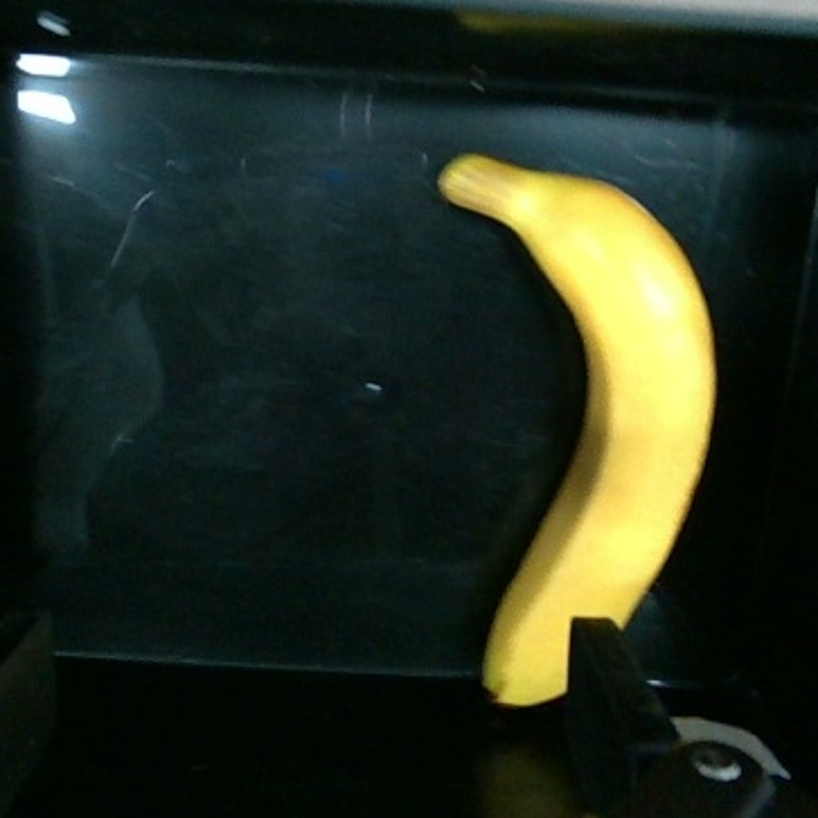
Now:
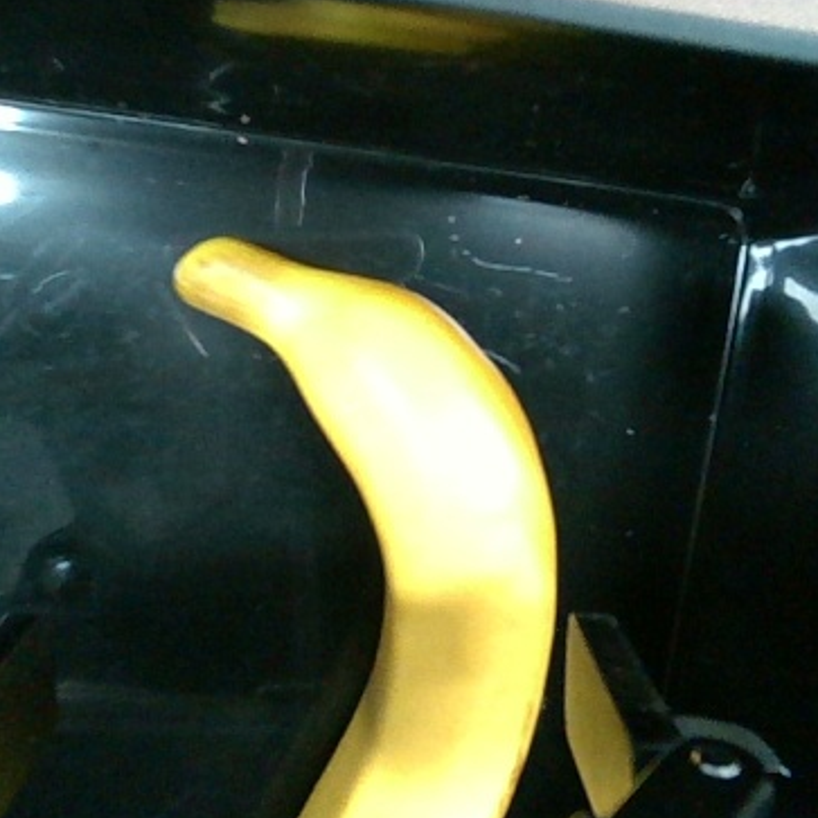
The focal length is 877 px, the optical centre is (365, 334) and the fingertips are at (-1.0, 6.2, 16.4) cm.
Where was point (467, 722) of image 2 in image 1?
[651, 489]
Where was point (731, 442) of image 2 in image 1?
out of view
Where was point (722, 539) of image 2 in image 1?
[815, 344]
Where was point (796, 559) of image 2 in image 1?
out of view
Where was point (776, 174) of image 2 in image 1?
out of view
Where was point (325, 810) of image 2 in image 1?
[554, 543]
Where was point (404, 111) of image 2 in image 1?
[589, 64]
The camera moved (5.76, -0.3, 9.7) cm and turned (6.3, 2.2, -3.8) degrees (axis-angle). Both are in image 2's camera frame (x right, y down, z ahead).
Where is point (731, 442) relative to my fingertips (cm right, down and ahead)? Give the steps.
In image 1: out of view, so can't triangulate
Estimated depth: about 20.4 cm
Right of the camera = (x - centre x) * depth / focal length = (731 - 365) * 20.4 / 877 = 8.5 cm
Down from the camera = (y - centre y) * depth / focal length = (442 - 334) * 20.4 / 877 = 2.5 cm
Offset = (right, down, depth) - fingertips = (8.5, 2.5, 20.4) - (-1.0, 6.2, 16.4) = (9.5, -3.7, 4.0) cm
Between the fingers? no
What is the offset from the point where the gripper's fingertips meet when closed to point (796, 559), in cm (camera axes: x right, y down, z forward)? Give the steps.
In image 1: out of view, so can't triangulate
Estimated depth: about 18.0 cm
Right of the camera = (x - centre x) * depth / focal length = (796 - 365) * 18.0 / 877 = 8.8 cm
Down from the camera = (y - centre y) * depth / focal length = (559 - 334) * 18.0 / 877 = 4.6 cm
Offset = (right, down, depth) - fingertips = (8.8, 4.6, 18.0) - (-1.0, 6.2, 16.4) = (9.8, -1.6, 1.6) cm
Between the fingers? no
